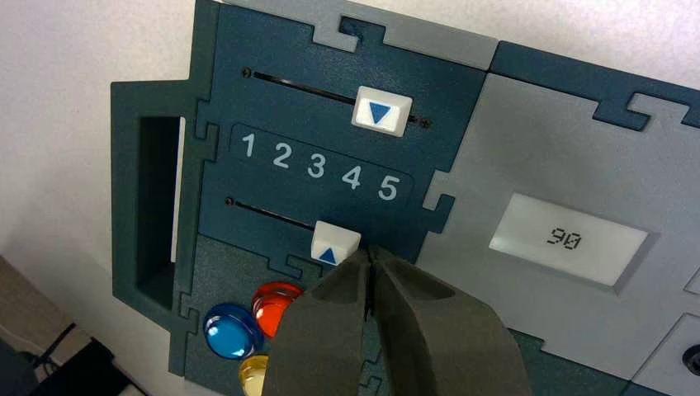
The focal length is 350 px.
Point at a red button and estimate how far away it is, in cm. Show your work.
Location: (278, 293)
Endpoints: (258, 324), (285, 282)
Size in the image = √((285 − 258)² + (324 − 282)²) = 50 px
Actual size ≈ 2.4 cm
Depth = focal length × actual size ÷ size in the image = 350 × 2.4 ÷ 50 = 16.8 cm
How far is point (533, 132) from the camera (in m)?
0.12
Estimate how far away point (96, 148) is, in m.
0.27
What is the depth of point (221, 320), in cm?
17.4
